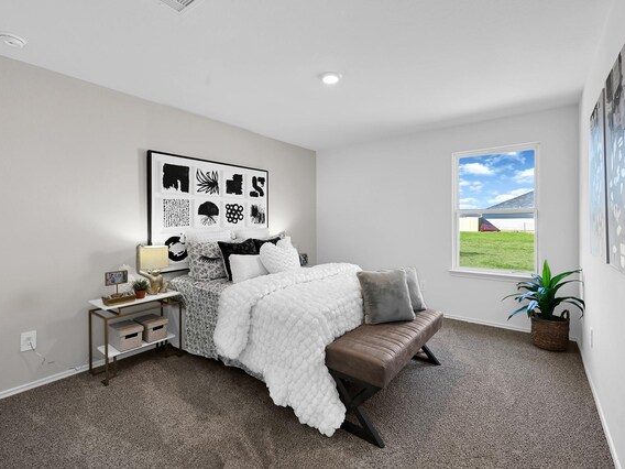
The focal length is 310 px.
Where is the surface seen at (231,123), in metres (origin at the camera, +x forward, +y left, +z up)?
(3.90, 1.01, 1.38)

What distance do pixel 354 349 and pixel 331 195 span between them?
3518 millimetres

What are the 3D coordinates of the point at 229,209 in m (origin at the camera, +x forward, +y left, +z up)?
(3.91, 1.05, 0.31)

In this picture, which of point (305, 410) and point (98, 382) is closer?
point (305, 410)

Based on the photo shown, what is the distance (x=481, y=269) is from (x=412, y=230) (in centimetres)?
99

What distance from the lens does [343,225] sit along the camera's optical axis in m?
5.06

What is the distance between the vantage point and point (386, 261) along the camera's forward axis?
4.62 m

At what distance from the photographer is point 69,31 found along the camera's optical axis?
2015 millimetres

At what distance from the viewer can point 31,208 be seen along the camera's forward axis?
2.42 m

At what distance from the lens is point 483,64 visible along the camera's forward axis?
8.11ft

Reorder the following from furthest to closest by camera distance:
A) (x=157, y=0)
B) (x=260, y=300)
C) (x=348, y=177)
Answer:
(x=348, y=177) → (x=260, y=300) → (x=157, y=0)

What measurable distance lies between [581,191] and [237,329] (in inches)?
133

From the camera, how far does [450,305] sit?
4103 millimetres

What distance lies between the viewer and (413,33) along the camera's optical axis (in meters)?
2.06

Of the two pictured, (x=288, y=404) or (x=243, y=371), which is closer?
(x=288, y=404)

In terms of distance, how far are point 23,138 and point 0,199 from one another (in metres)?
0.50

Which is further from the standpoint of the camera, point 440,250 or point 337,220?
point 337,220

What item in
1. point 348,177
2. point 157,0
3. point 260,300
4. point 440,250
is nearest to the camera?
point 157,0

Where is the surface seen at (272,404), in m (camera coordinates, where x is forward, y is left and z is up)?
(2.20, 0.28, -1.20)

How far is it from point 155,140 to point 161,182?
43cm

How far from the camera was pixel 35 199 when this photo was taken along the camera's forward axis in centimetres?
244

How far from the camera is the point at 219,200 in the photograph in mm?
3785

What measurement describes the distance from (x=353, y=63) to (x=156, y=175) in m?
2.18
